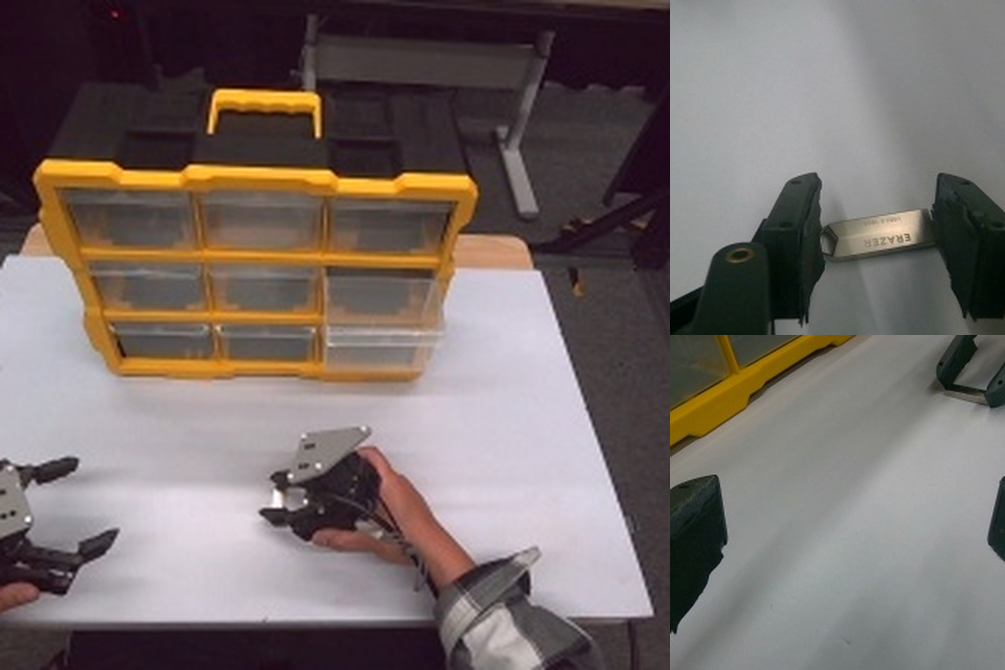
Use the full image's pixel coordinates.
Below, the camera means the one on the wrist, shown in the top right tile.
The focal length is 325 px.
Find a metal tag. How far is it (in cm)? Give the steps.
Location: (876, 237)
Opposite edges: (873, 216), (880, 254)
Apparent size = √((880 - 873)² + (254 - 216)²) = 39 px
True size ≈ 1.3 cm
Depth = focal length · true size / apparent size = 325 · 1.3 / 39 = 10.8 cm
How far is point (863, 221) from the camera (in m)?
0.110
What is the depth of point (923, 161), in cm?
12.5
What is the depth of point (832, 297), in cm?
10.0
